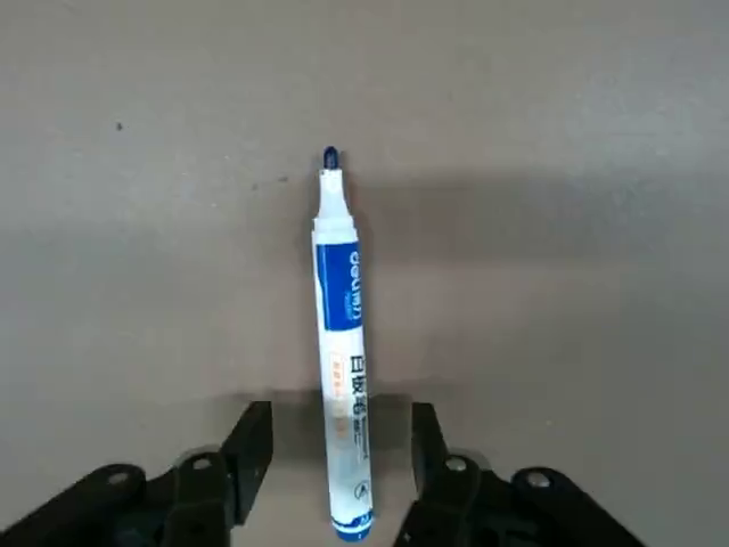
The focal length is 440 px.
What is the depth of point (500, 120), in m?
0.15
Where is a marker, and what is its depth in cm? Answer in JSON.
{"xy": [335, 247], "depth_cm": 13.3}
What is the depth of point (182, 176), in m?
0.15
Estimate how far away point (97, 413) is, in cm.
16.2
